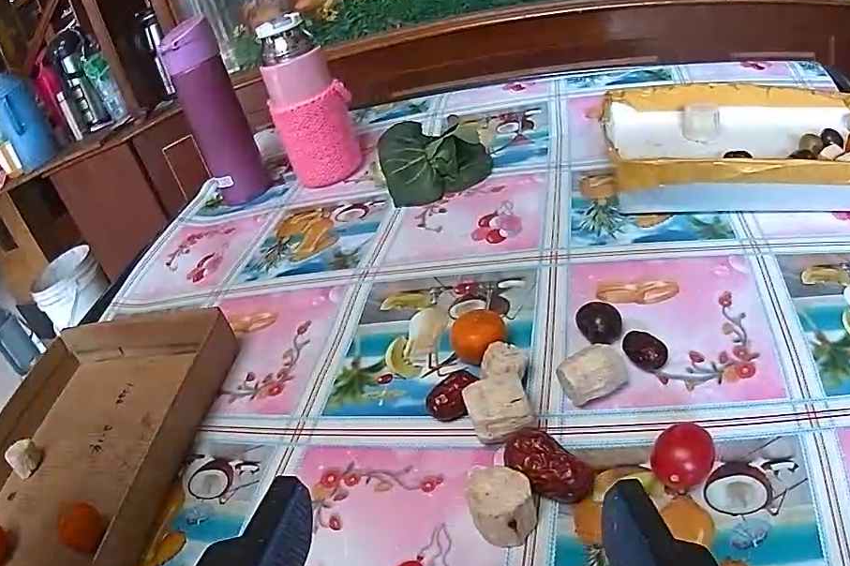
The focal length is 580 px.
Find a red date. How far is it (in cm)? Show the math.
Pixel: (548, 464)
Edge pixels: (509, 439), (585, 497)
Size in the image = sqrt((585 - 509)^2 + (497 - 439)^2) = 96 px
Real size ≈ 4.5 cm
Distance = focal length * real size / size in the image = 580 * 4.5 / 96 = 27.2 cm
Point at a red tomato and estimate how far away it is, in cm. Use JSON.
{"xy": [681, 452], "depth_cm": 23.9}
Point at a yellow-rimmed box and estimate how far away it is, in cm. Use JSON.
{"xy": [773, 187], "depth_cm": 37.2}
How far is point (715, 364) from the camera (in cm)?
30.1
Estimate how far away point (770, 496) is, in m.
0.233
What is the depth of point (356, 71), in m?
1.348
